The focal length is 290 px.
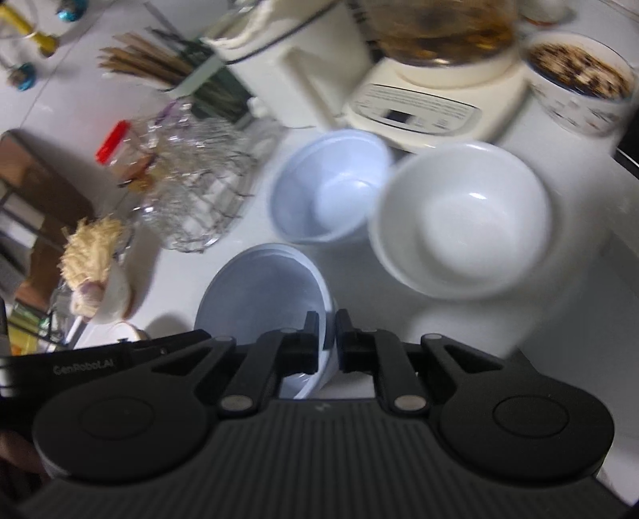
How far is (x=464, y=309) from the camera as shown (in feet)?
0.618

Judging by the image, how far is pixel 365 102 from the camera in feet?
0.944

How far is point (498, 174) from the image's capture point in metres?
0.183

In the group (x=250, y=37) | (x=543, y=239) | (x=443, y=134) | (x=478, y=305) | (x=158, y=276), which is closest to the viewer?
(x=543, y=239)

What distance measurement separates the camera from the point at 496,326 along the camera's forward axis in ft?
0.561

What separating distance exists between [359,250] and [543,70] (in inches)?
9.43

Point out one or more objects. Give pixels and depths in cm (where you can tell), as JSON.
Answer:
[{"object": "white bowl", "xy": [463, 219], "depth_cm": 21.8}, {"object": "patterned cup", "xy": [578, 80]}]

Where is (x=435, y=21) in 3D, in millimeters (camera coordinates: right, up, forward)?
(95, 189, 184)

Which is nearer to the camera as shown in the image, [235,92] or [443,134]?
[443,134]

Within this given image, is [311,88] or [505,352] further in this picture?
[311,88]

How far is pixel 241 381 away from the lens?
0.064 m

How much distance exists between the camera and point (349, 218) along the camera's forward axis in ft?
0.896

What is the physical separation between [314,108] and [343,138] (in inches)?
2.02

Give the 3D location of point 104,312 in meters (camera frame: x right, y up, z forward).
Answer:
(-0.325, -0.100, 0.343)

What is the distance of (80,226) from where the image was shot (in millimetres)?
385

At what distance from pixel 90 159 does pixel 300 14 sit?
500 millimetres

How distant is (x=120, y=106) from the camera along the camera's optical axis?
1.374 feet

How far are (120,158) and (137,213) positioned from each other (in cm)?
17.7
